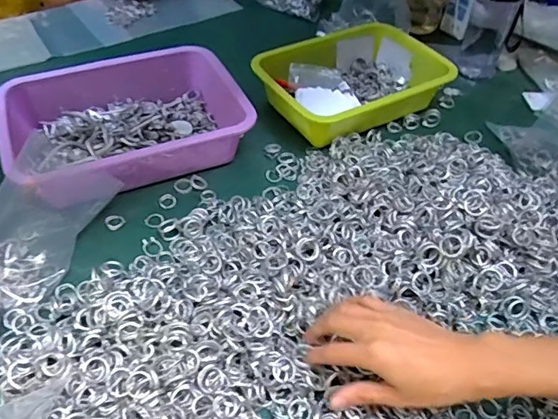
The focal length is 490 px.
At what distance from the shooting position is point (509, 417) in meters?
0.435

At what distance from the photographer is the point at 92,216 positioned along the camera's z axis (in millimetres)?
571

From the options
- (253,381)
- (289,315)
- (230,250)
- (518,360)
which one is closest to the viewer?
(518,360)

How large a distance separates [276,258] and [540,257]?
0.920 feet

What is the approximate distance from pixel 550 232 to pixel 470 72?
393 millimetres

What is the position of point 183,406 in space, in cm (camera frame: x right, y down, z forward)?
(-7.8, 15.9, 39.0)

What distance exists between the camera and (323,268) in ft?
1.690

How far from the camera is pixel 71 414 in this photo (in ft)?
1.241

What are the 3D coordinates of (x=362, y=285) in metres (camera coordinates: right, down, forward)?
(0.080, 0.073, 0.470)

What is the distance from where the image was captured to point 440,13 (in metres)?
0.935

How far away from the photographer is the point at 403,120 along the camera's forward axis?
743mm

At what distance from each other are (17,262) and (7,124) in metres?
0.178

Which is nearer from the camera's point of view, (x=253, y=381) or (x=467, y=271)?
(x=253, y=381)

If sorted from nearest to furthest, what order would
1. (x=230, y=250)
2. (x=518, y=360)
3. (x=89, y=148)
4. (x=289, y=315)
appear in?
(x=518, y=360) → (x=289, y=315) → (x=230, y=250) → (x=89, y=148)

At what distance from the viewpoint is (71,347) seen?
0.427 metres

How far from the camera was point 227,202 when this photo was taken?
60.6cm

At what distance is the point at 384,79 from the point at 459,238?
0.375 m

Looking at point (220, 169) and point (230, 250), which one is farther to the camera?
point (220, 169)

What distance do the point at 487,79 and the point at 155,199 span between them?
1.912ft

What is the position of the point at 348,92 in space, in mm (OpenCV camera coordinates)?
(100, -169, 705)

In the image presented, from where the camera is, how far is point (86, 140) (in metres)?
0.608

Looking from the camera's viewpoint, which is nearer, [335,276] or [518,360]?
[518,360]

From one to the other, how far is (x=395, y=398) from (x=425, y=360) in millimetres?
39
